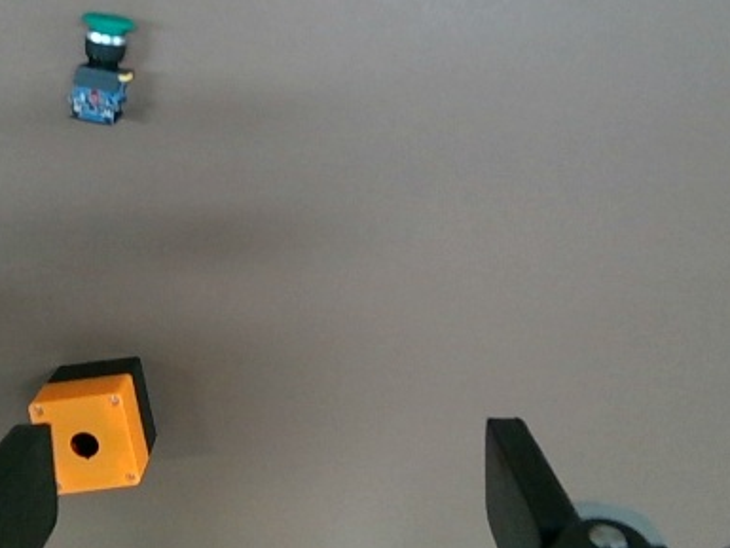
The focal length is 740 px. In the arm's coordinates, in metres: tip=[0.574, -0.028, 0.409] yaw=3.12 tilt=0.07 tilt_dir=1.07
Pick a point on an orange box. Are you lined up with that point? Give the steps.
Orange box: pixel (93, 404)
Where the gripper would land: (317, 147)
Error right in the image ≈ -0.169 m
Error up in the image ≈ -0.185 m
Image right, in the arm's axes = (cos(yaw), sin(yaw)) = (cos(3.12), sin(3.12)) = (-1.000, 0.022)
Image up, in the arm's axes = (-sin(yaw), cos(yaw)) = (-0.022, -1.000)
Move = error right × image right + error up × image up = -0.169 × (-1.000, 0.022) + (-0.185) × (-0.022, -1.000) = (0.173, 0.181) m
New position = tip + move = (0.574, -0.028) + (0.173, 0.181) = (0.747, 0.153) m
Distance to move = √(0.173² + 0.181²) = 0.250 m
Lined up (within 0.02 m)? 0.250 ≥ 0.02, so no
